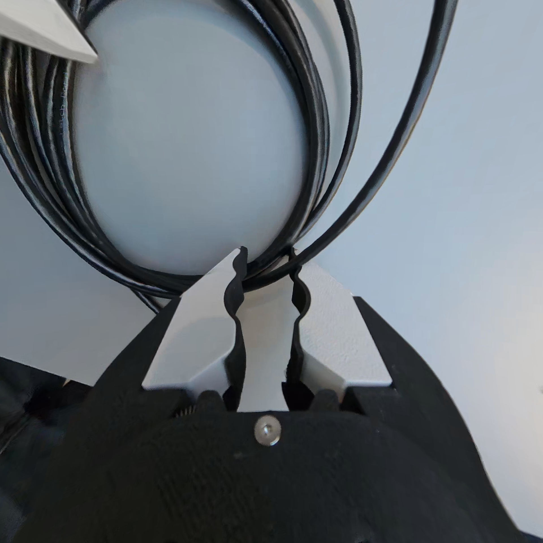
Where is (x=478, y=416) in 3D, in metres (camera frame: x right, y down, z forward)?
(0.178, 0.125, 0.197)

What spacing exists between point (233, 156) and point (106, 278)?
12.1cm

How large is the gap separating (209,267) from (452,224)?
16.5 cm

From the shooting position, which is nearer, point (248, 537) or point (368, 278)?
point (248, 537)

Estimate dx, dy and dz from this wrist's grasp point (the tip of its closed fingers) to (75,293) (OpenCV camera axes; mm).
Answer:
(-138, 29, 10)

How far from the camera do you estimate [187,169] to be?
140 millimetres

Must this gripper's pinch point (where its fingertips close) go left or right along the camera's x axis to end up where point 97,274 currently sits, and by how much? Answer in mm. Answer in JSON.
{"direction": "left", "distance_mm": 120}

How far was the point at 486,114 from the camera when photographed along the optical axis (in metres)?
0.131

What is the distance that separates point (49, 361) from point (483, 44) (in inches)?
13.81

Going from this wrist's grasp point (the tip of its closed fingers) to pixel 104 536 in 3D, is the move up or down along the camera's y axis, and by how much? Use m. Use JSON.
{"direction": "down", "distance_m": 0.057}

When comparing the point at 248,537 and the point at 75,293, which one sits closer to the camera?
the point at 248,537

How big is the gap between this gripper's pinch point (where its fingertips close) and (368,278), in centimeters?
7.3

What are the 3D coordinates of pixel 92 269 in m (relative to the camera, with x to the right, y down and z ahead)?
(-0.124, -0.001, 0.158)

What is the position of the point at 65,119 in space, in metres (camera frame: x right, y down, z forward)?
(-0.115, -0.085, 0.127)

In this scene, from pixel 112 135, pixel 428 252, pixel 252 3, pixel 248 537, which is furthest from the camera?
pixel 428 252

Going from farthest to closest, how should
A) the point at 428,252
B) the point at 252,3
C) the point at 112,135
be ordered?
the point at 428,252, the point at 112,135, the point at 252,3

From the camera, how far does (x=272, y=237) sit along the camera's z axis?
0.152 meters

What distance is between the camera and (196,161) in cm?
13.9

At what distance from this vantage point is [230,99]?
0.129 meters

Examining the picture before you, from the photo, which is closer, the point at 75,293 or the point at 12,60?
the point at 12,60

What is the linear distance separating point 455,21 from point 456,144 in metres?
0.059

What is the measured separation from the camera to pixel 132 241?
153 millimetres

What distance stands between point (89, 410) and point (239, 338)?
0.137 feet

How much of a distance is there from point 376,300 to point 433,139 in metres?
0.106

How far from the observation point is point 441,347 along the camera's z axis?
177 mm

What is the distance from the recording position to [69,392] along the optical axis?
0.249 metres

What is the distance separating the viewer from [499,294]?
0.164 meters
